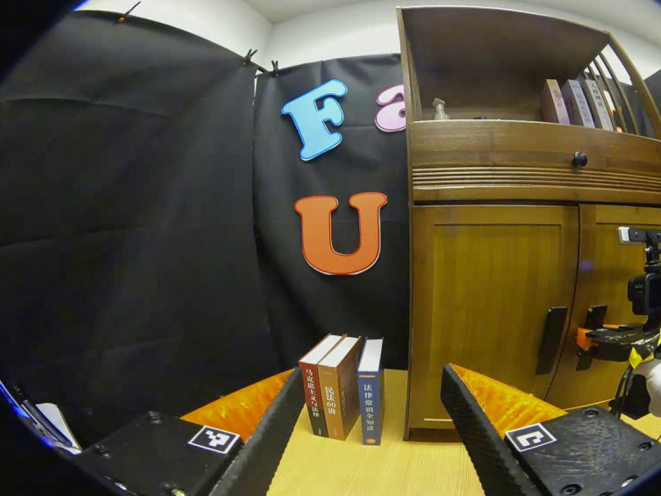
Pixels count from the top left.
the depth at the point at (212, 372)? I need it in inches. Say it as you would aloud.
twenty-nine inches
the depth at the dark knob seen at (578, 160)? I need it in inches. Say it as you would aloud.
eleven inches
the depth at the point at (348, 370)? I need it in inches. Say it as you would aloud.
twenty inches
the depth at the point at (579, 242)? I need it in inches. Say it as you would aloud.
twelve inches
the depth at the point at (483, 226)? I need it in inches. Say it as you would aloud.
fourteen inches
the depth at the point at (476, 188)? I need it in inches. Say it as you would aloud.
fourteen inches
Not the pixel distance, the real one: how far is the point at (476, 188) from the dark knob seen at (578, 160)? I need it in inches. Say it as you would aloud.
seven inches
